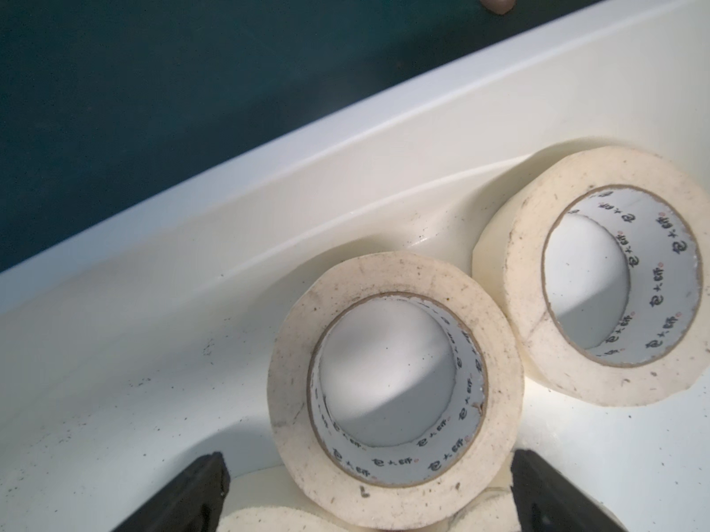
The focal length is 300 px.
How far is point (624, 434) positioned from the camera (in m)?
0.161

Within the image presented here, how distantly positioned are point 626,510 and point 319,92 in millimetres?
289

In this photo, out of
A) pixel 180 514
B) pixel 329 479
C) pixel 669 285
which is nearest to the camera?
pixel 180 514

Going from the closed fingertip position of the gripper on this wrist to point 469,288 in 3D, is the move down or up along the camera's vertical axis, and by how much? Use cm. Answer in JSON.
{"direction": "up", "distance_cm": 4.4}

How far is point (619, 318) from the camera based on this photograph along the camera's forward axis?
0.168m

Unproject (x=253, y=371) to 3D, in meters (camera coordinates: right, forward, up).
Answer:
(-0.055, 0.163, -0.054)

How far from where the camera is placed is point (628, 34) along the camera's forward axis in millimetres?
94

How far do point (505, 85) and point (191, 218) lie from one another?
4.11 inches

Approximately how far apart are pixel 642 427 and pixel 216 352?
9.73 inches

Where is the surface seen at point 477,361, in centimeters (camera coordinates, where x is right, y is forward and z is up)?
(5.7, 13.5, -4.2)

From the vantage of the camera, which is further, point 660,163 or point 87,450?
point 87,450

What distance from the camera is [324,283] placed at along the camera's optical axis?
0.130 m

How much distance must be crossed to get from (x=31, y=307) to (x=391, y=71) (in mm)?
190

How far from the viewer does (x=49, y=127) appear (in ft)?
0.586

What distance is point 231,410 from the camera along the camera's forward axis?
161mm

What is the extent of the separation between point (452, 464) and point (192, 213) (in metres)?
0.135

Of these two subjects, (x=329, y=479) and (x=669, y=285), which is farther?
(x=669, y=285)

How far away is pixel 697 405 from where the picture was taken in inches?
6.42

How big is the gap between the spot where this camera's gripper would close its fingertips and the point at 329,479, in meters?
0.043

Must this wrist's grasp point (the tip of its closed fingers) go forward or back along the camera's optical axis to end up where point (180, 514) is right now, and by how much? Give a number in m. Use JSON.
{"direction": "back", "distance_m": 0.020}

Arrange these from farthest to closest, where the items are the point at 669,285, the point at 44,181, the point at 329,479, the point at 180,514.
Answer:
the point at 44,181
the point at 669,285
the point at 329,479
the point at 180,514

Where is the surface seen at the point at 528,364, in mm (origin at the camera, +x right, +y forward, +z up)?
(85, 139, -45)

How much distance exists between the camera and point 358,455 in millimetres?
143

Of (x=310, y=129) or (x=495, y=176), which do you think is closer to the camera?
(x=310, y=129)

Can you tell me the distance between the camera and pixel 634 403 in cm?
13.1

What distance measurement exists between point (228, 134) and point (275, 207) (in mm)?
101

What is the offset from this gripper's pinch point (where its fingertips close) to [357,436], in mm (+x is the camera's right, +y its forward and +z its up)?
(-4, 67, -33)
